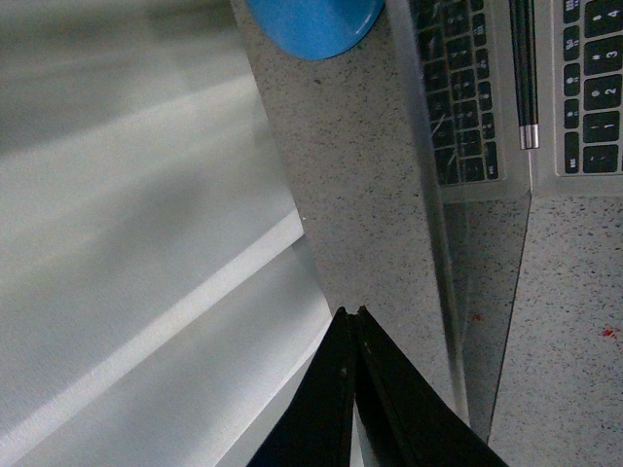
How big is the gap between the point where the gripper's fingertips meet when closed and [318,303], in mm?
394

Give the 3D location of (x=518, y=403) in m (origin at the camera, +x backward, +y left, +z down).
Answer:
(-0.369, -0.199, 0.157)

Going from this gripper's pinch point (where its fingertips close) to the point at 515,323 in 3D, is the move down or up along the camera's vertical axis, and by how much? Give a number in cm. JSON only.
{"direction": "down", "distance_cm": 5.3}

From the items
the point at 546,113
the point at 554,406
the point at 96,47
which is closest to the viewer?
the point at 546,113

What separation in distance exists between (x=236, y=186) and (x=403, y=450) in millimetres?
357

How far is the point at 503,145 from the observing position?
0.264 meters

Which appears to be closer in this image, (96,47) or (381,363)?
(381,363)

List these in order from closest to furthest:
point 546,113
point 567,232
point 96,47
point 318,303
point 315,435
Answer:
point 315,435
point 546,113
point 567,232
point 96,47
point 318,303

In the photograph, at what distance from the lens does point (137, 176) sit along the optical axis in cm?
32.6

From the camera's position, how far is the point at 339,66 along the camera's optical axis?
1.034ft

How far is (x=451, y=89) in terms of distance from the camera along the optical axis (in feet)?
0.880

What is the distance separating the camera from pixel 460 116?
0.272 metres

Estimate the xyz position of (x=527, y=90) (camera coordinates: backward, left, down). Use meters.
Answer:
(-0.237, -0.133, -0.092)

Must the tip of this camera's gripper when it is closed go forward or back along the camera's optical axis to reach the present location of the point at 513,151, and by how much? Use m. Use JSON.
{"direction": "forward", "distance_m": 0.159}

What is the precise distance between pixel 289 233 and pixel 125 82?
216mm

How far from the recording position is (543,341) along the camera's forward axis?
0.320 metres

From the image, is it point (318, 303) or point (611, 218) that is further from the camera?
point (318, 303)

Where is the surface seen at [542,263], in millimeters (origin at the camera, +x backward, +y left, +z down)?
(-288, -173, 18)

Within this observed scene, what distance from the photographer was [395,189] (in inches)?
13.35

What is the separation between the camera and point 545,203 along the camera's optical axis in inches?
10.50

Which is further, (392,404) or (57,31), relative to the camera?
(57,31)

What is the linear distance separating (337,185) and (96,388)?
0.264m

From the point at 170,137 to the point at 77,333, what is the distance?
0.570ft

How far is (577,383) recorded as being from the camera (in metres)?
0.318

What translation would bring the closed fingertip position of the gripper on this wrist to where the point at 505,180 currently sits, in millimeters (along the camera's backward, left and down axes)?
(-173, -128, -60)

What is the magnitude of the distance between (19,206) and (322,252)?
11.16 inches

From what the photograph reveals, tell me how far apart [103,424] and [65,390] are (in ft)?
0.190
